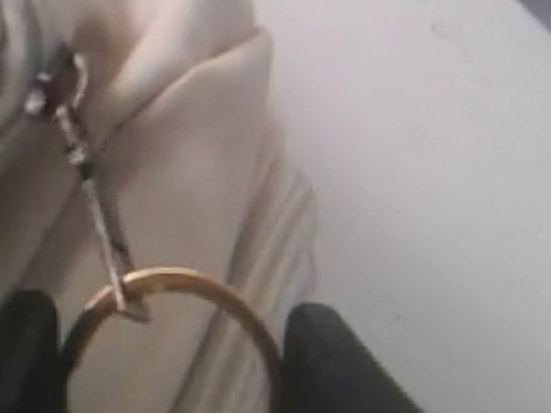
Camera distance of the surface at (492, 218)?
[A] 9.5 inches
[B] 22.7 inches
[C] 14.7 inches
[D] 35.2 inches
C
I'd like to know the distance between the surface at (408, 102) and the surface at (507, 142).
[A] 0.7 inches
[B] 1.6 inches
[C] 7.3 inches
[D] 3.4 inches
B
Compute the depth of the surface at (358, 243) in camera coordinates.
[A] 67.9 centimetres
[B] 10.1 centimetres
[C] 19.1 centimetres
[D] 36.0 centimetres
D
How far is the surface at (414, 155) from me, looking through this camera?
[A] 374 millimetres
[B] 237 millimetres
A
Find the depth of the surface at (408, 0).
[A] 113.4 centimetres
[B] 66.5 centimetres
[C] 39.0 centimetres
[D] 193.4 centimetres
C
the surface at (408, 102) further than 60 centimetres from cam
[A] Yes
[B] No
B
